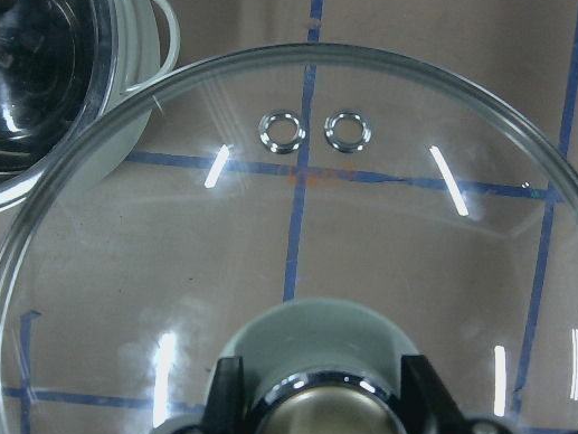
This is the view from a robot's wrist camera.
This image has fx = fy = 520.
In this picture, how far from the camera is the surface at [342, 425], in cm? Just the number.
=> 13.0
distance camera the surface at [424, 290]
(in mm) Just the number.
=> 483
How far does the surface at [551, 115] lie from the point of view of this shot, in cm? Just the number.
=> 46.4
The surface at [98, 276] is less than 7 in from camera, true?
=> No.
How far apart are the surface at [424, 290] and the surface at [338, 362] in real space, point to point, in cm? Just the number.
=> 36.1
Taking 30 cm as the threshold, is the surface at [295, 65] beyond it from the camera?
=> No.
